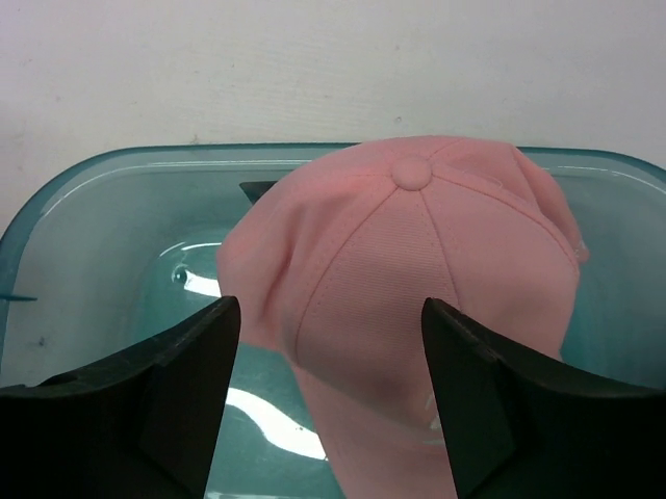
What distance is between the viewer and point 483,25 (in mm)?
287

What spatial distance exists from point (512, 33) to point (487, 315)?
0.758 feet

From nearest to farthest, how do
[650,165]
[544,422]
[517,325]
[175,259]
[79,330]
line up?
[544,422], [517,325], [650,165], [79,330], [175,259]

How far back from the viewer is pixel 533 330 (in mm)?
159

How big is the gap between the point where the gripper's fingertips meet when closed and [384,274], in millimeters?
24

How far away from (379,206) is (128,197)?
0.462 ft

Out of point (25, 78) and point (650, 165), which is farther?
point (25, 78)

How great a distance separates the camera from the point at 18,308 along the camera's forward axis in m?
0.199

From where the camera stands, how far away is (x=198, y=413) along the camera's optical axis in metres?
0.107

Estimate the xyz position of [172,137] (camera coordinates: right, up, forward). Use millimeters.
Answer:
(-112, 78, 287)

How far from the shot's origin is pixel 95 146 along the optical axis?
288 mm

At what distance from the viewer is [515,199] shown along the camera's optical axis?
0.156 metres

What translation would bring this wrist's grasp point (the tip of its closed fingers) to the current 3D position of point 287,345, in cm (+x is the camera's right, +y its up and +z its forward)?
(-1.5, -2.3, 2.4)

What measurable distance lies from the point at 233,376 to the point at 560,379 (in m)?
0.228

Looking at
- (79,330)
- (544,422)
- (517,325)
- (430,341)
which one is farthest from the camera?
(79,330)

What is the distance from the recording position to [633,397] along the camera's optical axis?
45mm

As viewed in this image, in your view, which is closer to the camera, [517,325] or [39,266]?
[517,325]

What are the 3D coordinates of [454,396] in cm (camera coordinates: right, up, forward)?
(3.4, -4.1, 11.1)

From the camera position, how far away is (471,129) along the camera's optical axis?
27.9cm

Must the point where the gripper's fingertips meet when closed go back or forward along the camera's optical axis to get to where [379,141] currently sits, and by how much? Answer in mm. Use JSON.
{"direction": "forward", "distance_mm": 19}

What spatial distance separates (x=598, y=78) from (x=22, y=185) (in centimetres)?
41.0

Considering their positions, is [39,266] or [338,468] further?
[338,468]

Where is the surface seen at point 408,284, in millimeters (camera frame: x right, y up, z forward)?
(28, -13, 150)

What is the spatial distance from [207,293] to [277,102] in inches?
5.53

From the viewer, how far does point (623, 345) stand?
0.241 meters

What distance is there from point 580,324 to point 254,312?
0.204 metres

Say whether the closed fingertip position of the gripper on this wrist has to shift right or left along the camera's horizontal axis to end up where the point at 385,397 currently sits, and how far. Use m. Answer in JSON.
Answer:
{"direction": "right", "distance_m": 0.025}
